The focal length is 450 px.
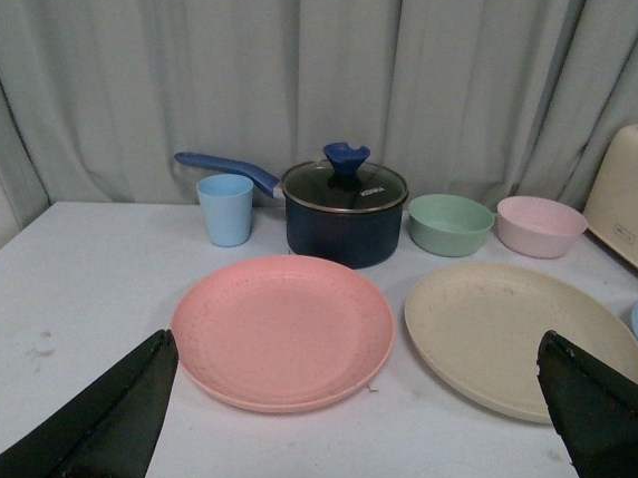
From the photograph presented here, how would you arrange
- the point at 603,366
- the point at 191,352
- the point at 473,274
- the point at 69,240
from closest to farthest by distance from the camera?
the point at 603,366
the point at 191,352
the point at 473,274
the point at 69,240

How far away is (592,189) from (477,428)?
0.460 m

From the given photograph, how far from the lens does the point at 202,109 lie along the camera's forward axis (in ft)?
2.012

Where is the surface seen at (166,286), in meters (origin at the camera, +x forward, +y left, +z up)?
(0.538, 0.186, -0.059)

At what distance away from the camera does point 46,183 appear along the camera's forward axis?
0.686m

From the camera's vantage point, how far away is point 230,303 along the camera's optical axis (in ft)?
1.643

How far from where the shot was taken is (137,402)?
81mm

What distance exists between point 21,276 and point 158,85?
304 millimetres

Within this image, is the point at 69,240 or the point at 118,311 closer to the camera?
the point at 118,311

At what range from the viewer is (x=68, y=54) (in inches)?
22.57

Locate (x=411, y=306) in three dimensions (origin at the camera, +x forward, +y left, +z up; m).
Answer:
(0.484, -0.099, -0.074)

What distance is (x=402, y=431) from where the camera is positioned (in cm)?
37.6

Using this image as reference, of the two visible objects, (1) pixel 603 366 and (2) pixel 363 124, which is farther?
(2) pixel 363 124

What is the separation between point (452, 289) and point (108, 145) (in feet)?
1.716

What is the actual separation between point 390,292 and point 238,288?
7.25 inches

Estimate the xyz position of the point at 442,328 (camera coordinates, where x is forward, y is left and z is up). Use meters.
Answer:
(0.480, -0.132, -0.096)

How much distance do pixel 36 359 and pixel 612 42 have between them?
0.764 metres

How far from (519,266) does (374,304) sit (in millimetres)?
198

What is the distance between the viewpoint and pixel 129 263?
574 mm

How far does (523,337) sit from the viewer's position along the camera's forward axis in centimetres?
47.2

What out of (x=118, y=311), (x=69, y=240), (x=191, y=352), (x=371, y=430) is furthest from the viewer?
(x=69, y=240)

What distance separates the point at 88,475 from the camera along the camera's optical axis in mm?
67

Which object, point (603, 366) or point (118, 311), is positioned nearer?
point (603, 366)
